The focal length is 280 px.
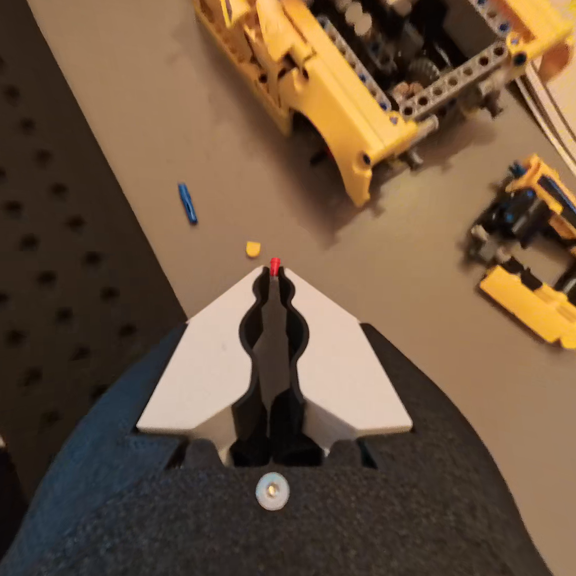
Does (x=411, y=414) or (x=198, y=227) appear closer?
(x=411, y=414)

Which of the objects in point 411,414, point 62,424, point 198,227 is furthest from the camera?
point 198,227

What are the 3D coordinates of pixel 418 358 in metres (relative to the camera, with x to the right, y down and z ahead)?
(0.072, 0.040, 0.158)

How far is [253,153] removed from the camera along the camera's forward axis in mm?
172

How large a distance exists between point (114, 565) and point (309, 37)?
179 millimetres

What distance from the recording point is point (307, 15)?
12.9 centimetres

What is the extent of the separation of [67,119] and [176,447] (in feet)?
0.643

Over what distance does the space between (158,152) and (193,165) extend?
0.93 inches

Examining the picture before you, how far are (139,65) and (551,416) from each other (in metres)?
0.318

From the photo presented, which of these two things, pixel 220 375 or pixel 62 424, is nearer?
pixel 220 375

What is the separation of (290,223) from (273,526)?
0.145m

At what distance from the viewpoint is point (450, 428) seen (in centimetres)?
6.4

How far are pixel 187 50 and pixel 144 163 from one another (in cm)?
7.7

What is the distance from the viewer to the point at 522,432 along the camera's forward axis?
0.504 ft

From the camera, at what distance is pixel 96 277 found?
5.55 inches

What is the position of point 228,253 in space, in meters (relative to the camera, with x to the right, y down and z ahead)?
(-0.036, -0.020, 0.165)

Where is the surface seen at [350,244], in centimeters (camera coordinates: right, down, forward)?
(3.5, -2.5, 16.6)

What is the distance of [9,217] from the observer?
14.0 cm

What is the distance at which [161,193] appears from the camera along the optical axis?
168 millimetres

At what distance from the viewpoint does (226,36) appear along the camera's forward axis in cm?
16.8

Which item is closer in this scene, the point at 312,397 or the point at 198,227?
the point at 312,397

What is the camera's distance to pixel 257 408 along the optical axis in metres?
0.076

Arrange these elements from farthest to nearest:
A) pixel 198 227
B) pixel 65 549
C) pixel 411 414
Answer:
pixel 198 227 > pixel 411 414 > pixel 65 549
